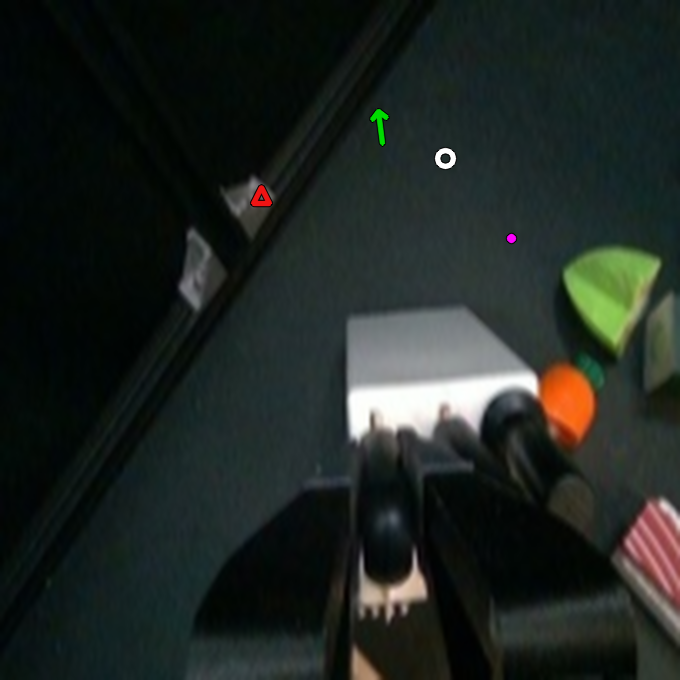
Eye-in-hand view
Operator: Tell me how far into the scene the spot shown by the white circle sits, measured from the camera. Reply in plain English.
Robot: Looks like 14.5 in.
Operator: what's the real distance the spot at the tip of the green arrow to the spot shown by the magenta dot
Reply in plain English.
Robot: My estimate is 4.7 in.
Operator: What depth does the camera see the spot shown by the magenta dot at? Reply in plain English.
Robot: About 13.7 in.
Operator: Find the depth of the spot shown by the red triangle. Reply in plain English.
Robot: I'd say 14.1 in.
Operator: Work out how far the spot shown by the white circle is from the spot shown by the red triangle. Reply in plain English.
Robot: The distance is about 5.1 in.
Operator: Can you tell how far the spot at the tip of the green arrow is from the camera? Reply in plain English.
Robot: The camera is 15.2 in from the spot at the tip of the green arrow.
